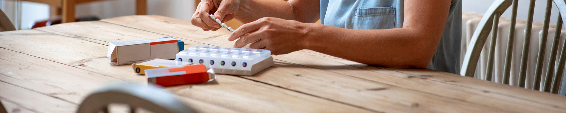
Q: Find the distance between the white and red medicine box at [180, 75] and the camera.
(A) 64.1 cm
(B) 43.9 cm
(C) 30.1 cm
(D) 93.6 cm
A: (D) 93.6 cm
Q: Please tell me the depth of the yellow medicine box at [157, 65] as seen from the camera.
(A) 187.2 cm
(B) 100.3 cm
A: (B) 100.3 cm
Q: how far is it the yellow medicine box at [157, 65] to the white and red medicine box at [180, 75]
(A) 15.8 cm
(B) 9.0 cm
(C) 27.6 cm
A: (B) 9.0 cm
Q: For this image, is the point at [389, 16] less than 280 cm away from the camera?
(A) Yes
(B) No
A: (A) Yes
